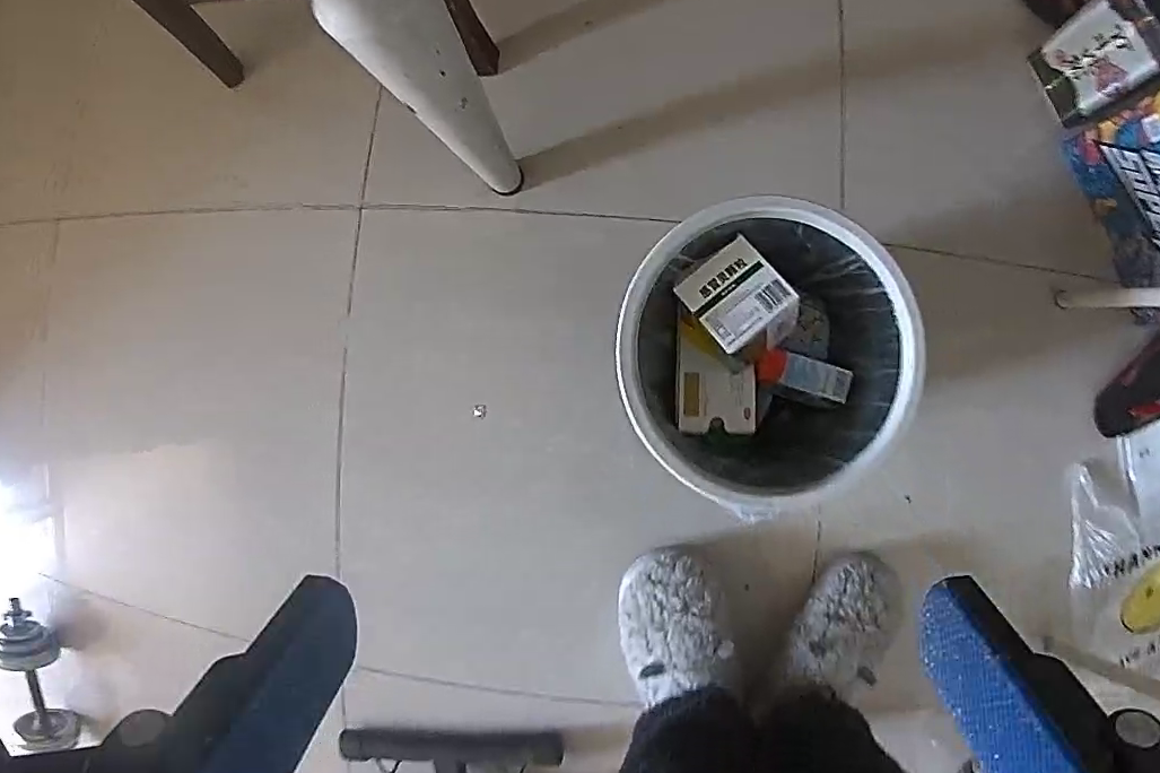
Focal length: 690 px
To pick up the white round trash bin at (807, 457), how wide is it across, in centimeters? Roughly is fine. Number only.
25
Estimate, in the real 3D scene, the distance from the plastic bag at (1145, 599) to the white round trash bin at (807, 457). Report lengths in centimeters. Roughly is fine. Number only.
57
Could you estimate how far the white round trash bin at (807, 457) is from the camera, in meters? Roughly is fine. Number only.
0.59
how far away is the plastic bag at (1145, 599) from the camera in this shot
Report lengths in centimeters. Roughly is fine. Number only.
68
